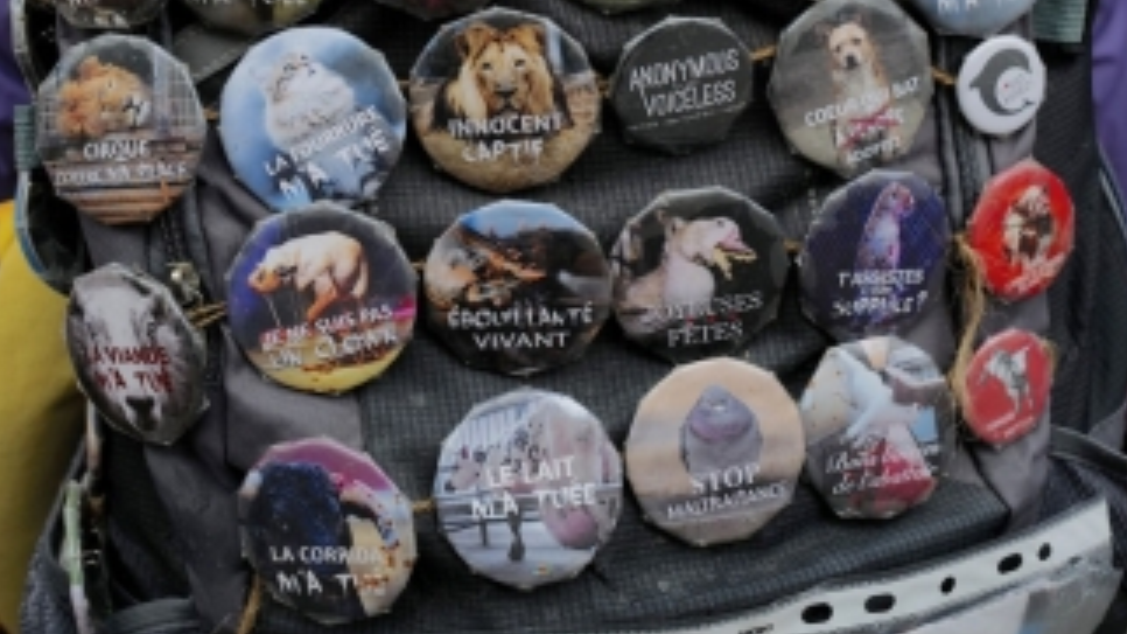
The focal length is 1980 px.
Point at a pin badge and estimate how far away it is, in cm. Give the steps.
Position in the image: (526, 488)
Endpoints: (512, 586), (544, 394)
Size in pixels = √((544 − 512)² + (586 − 394)²) = 195 px
Physical size ≈ 5.9 cm
Depth = focal length × physical size ÷ size in pixels = 1980 × 5.9 ÷ 195 = 59.9 cm
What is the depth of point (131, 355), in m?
0.587
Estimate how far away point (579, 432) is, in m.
0.600
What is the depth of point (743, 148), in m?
0.622
